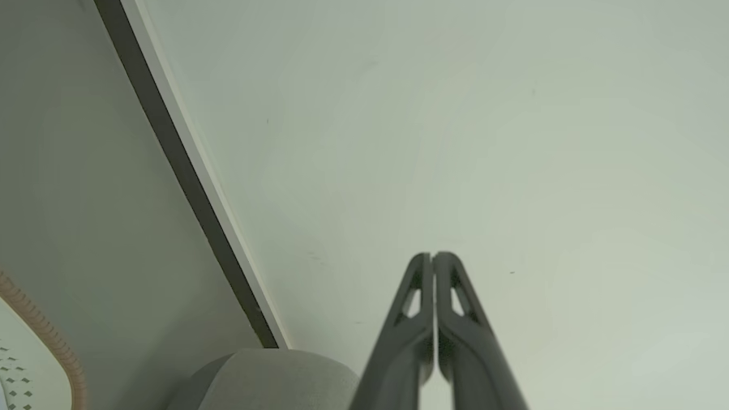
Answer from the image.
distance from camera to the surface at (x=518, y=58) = 552mm
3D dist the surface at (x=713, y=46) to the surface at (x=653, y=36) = 86mm
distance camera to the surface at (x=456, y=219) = 712mm
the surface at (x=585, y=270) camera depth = 716mm
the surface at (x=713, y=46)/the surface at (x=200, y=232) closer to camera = the surface at (x=713, y=46)
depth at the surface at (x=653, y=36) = 498mm
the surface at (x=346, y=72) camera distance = 611mm
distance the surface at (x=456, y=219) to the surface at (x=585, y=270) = 281mm
